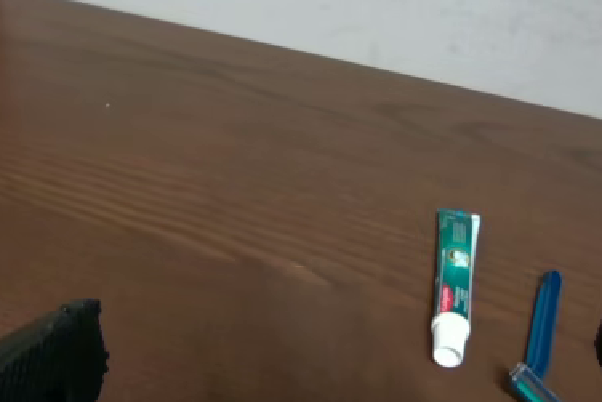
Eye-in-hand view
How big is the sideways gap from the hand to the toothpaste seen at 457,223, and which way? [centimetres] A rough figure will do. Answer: 8 cm right
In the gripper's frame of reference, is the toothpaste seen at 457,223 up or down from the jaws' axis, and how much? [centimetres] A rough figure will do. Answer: 15 cm down
